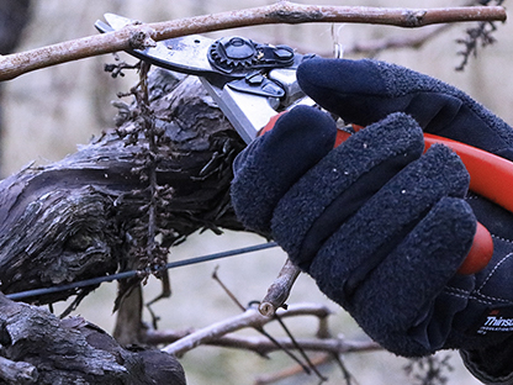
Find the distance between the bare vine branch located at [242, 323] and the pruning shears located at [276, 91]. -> 16.8 cm
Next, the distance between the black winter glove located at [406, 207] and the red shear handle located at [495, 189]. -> 6.4 cm
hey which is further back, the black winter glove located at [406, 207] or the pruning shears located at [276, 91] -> The pruning shears
